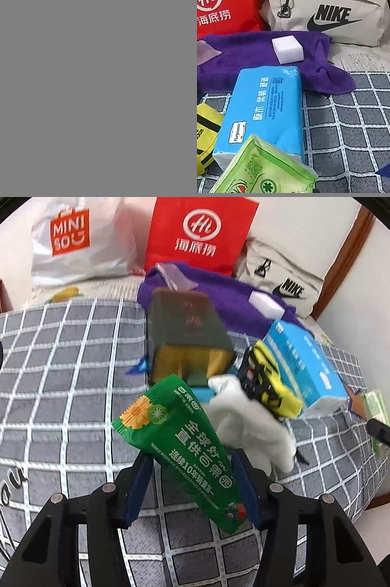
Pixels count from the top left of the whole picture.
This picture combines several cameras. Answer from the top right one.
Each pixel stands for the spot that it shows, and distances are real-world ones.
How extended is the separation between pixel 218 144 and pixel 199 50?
35.4 cm

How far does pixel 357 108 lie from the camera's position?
28.6 cm

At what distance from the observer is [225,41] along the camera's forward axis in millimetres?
468

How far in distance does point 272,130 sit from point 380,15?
0.460m

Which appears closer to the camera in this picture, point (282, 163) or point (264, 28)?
point (282, 163)

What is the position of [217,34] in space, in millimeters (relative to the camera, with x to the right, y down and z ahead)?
(-198, -182, 478)

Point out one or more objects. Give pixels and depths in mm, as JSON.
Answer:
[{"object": "white sponge", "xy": [287, 49], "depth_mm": 372}, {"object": "purple towel", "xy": [247, 55], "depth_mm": 428}, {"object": "blue tissue pack", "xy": [265, 115], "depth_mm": 195}, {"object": "beige pouch", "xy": [330, 10], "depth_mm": 435}, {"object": "grey blanket", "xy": [354, 130], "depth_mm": 253}]

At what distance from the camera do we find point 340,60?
409mm

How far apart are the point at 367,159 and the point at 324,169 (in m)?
0.059

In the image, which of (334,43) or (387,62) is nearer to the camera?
(387,62)

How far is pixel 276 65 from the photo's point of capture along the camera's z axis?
386 mm

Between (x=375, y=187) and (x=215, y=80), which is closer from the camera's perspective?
(x=375, y=187)

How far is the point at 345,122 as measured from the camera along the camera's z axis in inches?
10.30

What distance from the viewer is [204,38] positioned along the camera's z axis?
0.471 metres

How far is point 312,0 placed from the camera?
1.411ft

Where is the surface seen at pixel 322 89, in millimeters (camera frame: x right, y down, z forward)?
(46, -12, 301)

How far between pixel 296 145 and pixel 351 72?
227 mm

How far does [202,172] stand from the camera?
7.18 inches
